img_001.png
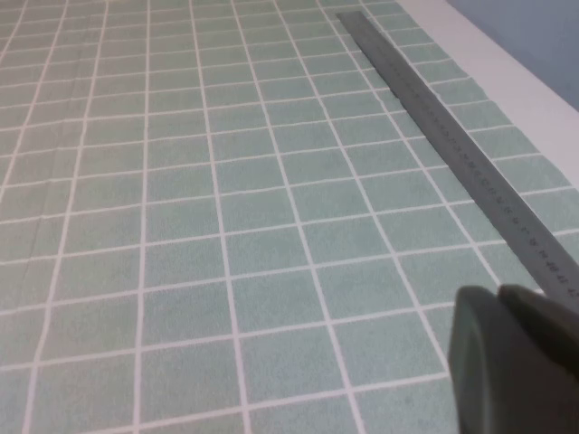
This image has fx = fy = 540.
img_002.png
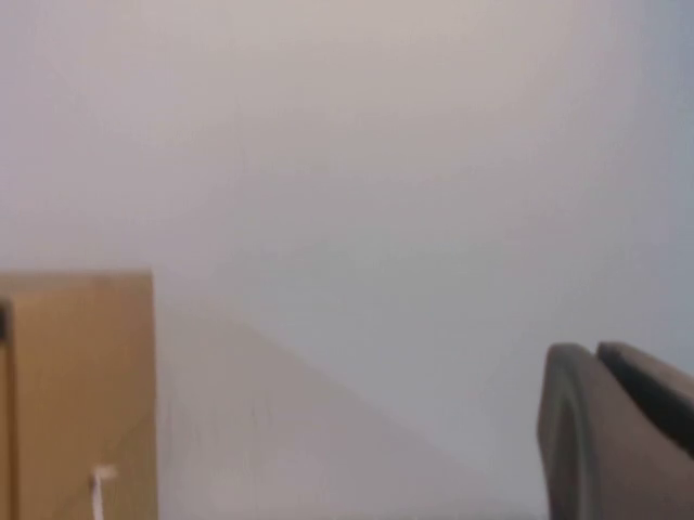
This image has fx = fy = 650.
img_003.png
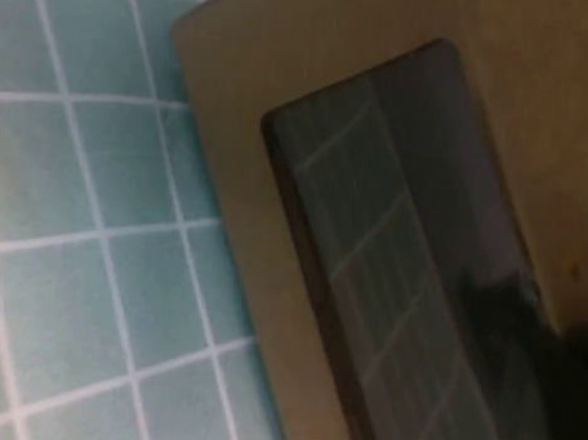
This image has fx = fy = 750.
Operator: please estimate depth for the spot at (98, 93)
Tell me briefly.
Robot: 27.8 cm or so.
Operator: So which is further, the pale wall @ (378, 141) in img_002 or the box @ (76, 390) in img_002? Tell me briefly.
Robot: I'd go with the pale wall.
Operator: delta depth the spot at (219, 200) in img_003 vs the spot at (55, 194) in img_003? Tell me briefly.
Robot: About 4.6 cm.
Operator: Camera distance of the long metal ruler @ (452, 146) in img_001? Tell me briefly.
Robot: About 40.9 cm from the camera.
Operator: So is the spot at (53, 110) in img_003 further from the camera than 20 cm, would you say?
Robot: Yes.
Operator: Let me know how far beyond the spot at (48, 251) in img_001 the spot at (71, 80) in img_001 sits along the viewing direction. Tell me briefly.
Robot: The spot at (71, 80) in img_001 is farther by 17.6 cm.
